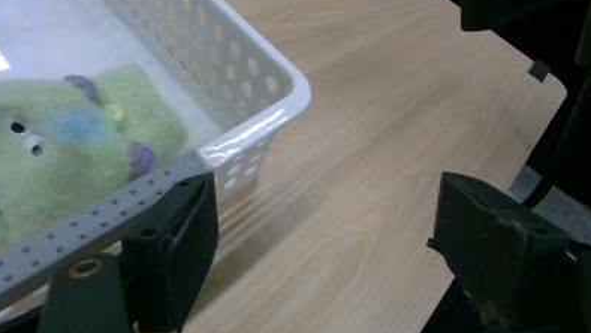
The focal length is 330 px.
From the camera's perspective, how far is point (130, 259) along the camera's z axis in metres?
0.064

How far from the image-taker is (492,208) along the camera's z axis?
7.3 cm

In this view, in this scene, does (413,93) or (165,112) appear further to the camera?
(413,93)

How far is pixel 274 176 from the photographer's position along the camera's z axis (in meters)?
0.219

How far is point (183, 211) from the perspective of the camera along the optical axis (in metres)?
0.077

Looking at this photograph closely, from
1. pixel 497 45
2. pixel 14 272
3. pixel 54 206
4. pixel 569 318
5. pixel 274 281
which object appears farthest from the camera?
pixel 497 45

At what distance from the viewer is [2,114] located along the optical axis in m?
0.129

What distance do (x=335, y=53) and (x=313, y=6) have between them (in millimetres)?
74

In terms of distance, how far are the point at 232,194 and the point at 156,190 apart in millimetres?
104

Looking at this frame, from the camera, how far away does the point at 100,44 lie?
242 mm

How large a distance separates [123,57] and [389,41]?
0.261m

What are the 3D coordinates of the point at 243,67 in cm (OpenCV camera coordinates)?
(-2.8, -5.3, 17.6)

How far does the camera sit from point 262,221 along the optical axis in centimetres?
19.9

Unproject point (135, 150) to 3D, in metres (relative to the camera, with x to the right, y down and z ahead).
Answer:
(-0.078, -0.008, 0.160)

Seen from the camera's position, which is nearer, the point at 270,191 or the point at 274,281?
the point at 274,281

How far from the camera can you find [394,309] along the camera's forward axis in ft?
0.624

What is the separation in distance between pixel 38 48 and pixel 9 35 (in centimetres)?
2.0

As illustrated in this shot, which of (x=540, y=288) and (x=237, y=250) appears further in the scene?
(x=237, y=250)

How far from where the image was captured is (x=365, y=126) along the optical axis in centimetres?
26.8

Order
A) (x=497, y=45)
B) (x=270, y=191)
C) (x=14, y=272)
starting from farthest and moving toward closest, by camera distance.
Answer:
(x=497, y=45) > (x=270, y=191) > (x=14, y=272)

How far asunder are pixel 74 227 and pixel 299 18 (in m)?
0.296

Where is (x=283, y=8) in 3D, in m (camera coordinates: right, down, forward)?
(-0.012, -0.162, 0.332)

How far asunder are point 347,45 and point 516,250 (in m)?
0.296
